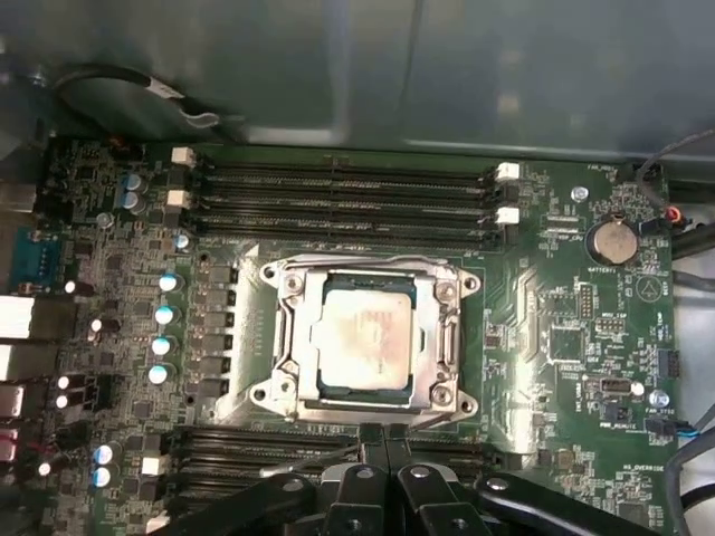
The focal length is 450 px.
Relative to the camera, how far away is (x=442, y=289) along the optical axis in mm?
202

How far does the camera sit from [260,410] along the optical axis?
0.657ft

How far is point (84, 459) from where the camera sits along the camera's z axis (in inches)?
7.78

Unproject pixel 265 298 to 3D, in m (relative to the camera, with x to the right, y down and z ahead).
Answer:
(-0.042, 0.012, 0.207)

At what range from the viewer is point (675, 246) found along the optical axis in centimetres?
21.8

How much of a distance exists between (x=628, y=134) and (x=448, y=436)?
154 millimetres

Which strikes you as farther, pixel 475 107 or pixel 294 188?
pixel 294 188

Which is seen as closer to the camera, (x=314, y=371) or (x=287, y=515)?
(x=287, y=515)

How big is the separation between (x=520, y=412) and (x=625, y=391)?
0.153ft

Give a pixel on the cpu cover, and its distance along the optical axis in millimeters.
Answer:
(451, 335), 198 millimeters

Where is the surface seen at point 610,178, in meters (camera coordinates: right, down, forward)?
(0.124, -0.046, 0.214)

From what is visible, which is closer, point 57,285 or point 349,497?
point 349,497

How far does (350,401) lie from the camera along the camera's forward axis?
7.71 inches

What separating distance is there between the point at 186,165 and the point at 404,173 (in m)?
0.101

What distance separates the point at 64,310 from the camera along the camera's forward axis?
0.198m

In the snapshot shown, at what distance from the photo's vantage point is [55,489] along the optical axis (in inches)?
7.73

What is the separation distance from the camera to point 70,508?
0.195 metres

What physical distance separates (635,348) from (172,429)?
213 millimetres
